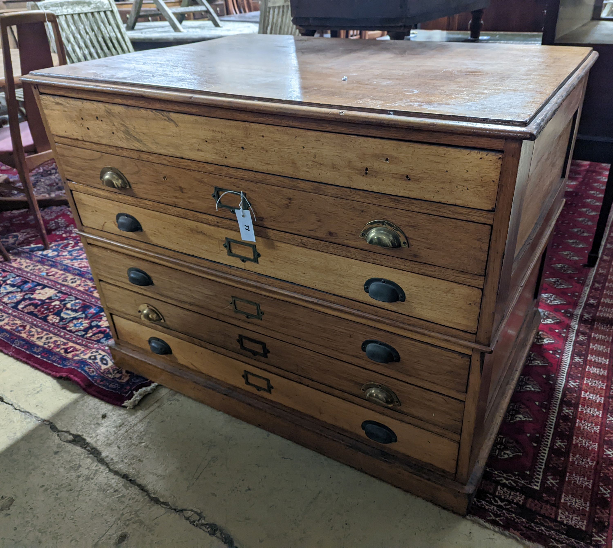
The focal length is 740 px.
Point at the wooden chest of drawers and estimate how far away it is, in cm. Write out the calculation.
Location: (333, 233)
Edges: (49, 139), (534, 302)
Size in the image = sqrt((534 - 49)^2 + (302 - 139)^2) = 512 px
Actual size ≈ 113.9 cm
Distance = focal length * actual size / size in the image = 740 * 113.9 / 512 = 164.6 cm
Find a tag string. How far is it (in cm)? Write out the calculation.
Location: (241, 200)
Edges: (219, 195), (255, 212)
Size in the image = sqrt((255 - 219)^2 + (212 - 195)^2) = 40 px
Actual size ≈ 8.6 cm
Distance = focal length * actual size / size in the image = 740 * 8.6 / 40 = 159.1 cm
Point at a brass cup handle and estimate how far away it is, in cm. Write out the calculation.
Location: (384, 235)
Edges: (361, 229), (408, 241)
Size in the image = sqrt((408 - 361)^2 + (241 - 229)^2) = 49 px
Actual size ≈ 9.6 cm
Distance = focal length * actual size / size in the image = 740 * 9.6 / 49 = 145.0 cm
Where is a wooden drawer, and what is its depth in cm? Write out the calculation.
Location: (287, 150)
Edges: (44, 110), (496, 183)
Size in the image = sqrt((496 - 44)^2 + (183 - 110)^2) = 458 px
Actual size ≈ 92.5 cm
Distance = focal length * actual size / size in the image = 740 * 92.5 / 458 = 149.5 cm
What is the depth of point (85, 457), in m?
1.934
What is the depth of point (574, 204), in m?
3.195
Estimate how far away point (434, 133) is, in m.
1.343
